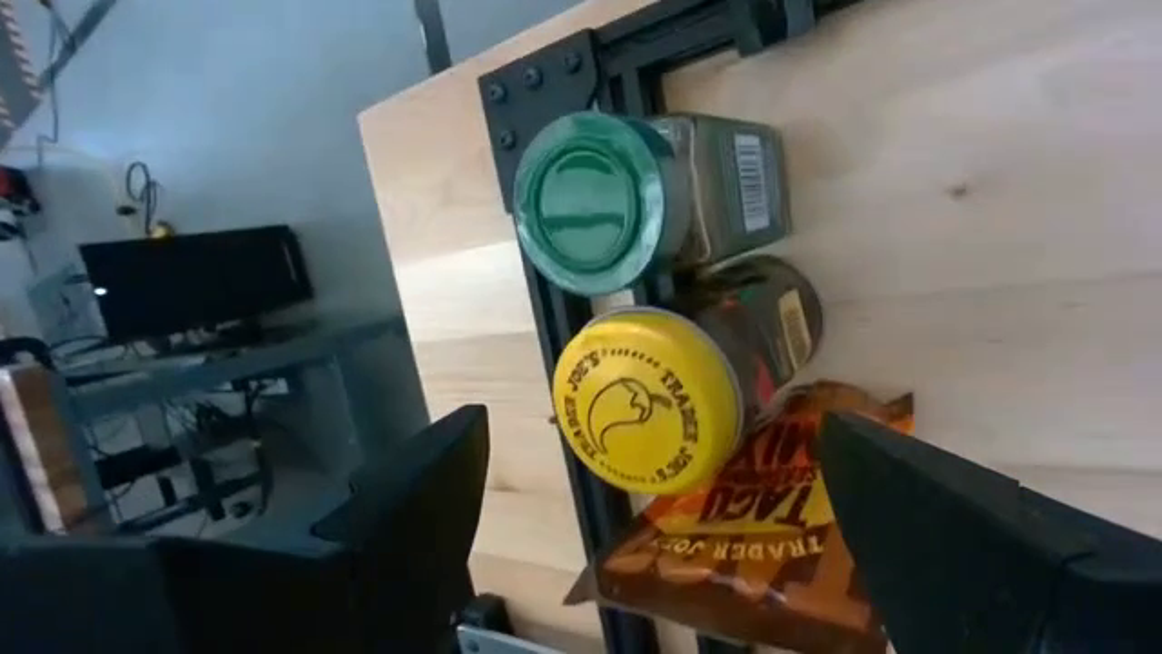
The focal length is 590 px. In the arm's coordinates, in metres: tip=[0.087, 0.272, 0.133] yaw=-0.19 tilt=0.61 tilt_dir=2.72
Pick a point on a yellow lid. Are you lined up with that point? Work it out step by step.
Yellow lid: pixel (647, 400)
Spot straight below the gripper: (722, 382)
Error right in the image ≈ -0.015 m
Error up in the image ≈ -0.005 m
Image right, in the arm's axes = (cos(yaw), sin(yaw)) = (cos(-0.19), sin(-0.19)) = (0.982, -0.189)
Image up, in the arm's axes = (-sin(yaw), cos(yaw)) = (0.189, 0.982)
Move = error right · image right + error up · image up = -0.015 · (0.982, -0.189) + (-0.005) · (0.189, 0.982) = (-0.016, -0.002) m
Target = tip + move = (0.087, 0.272) + (-0.016, -0.002) = (0.071, 0.270) m
Length of the move = √((-0.016)² + (-0.002)²) = 0.016 m
Lined up (within 0.02 m)? 0.016 < 0.02, so yes
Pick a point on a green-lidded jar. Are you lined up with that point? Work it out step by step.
Green-lidded jar: pixel (643, 193)
Spot straight below the gripper: (722, 382)
Error right in the image ≈ -0.018 m
Error up in the image ≈ 0.044 m
Image right, in the arm's axes = (cos(yaw), sin(yaw)) = (cos(-0.19), sin(-0.19)) = (0.982, -0.189)
Image up, in the arm's axes = (-sin(yaw), cos(yaw)) = (0.189, 0.982)
Move = error right · image right + error up · image up = -0.018 · (0.982, -0.189) + 0.044 · (0.189, 0.982) = (-0.009, 0.047) m
Target = tip + move = (0.087, 0.272) + (-0.009, 0.047) = (0.078, 0.319) m
Length of the move = √((-0.009)² + 0.047²) = 0.048 m
Lined up (within 0.02 m)? 0.048 ≥ 0.02, so no
